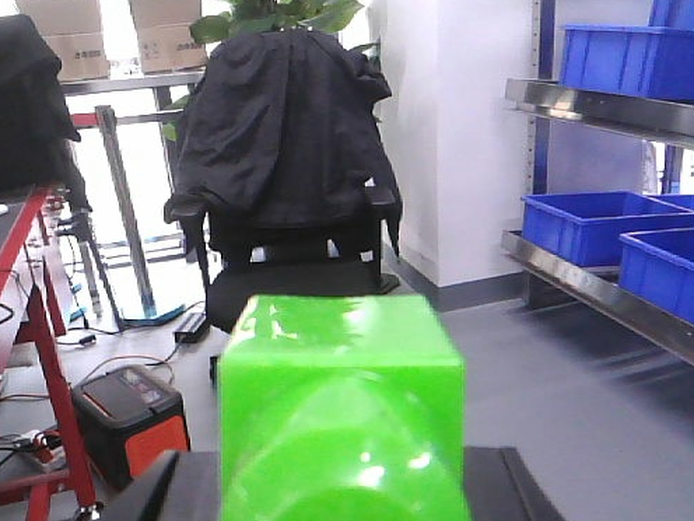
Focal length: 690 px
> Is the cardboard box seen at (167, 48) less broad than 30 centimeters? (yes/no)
yes
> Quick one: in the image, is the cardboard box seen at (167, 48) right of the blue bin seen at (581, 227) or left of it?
left
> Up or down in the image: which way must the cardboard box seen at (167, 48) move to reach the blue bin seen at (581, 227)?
down
